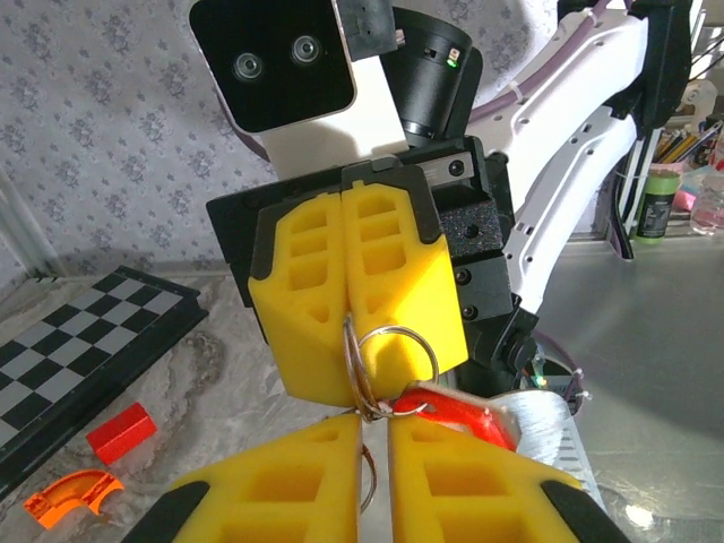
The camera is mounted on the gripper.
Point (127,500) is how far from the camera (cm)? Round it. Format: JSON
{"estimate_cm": 44}
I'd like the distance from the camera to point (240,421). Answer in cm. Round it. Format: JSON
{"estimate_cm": 51}
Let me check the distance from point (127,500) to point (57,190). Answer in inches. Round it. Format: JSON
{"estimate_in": 22}
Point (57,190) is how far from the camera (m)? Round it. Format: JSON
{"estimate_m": 0.75}
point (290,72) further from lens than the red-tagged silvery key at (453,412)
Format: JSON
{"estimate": true}
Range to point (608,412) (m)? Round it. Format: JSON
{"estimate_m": 0.48}
